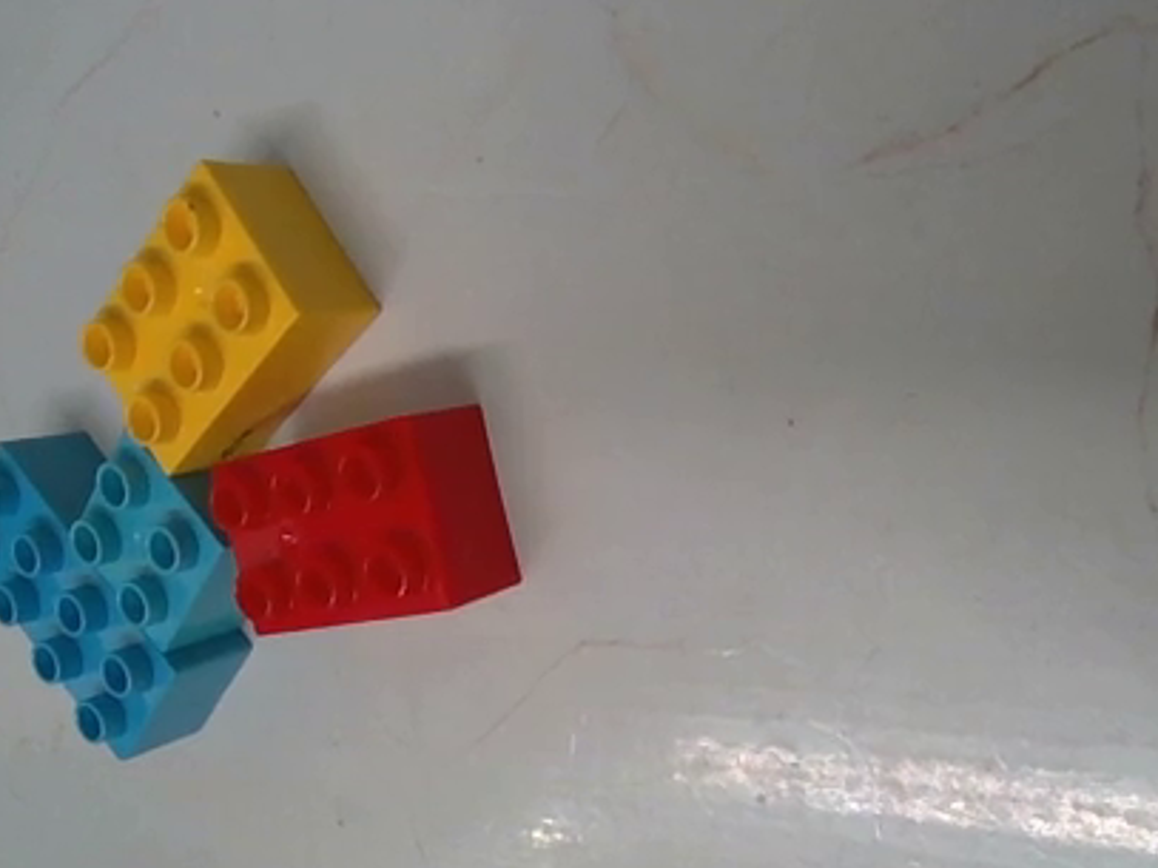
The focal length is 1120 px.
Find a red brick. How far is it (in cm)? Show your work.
Position in the image: (368, 519)
Edges: (339, 434), (385, 619)
Apparent size = sqrt((385 - 339)^2 + (619 - 434)^2) = 191 px
Actual size: about 3.1 cm
Distance from the camera = focal length * actual size / apparent size = 1120 * 3.1 / 191 = 18.2 cm
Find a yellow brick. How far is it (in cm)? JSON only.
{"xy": [226, 308], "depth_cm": 18.4}
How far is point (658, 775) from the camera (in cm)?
19.0
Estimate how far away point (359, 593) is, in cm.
18.6
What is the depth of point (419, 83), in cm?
18.1
